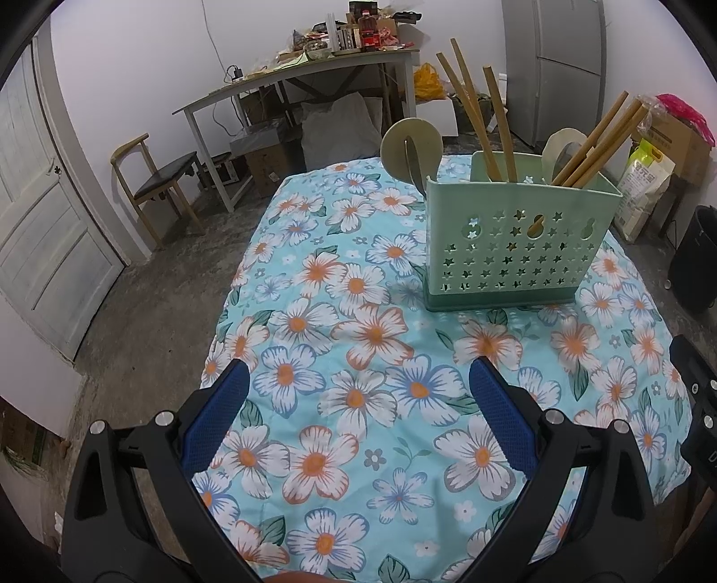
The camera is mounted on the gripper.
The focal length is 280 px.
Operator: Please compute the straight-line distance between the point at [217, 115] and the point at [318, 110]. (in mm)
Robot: 808 mm
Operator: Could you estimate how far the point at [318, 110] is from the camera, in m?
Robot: 1.434 m
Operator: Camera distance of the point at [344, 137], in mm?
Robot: 1498 mm
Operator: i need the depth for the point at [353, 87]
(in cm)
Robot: 166.4 cm
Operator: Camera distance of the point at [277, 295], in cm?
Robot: 30.4 cm
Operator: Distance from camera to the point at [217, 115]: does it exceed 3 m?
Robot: no
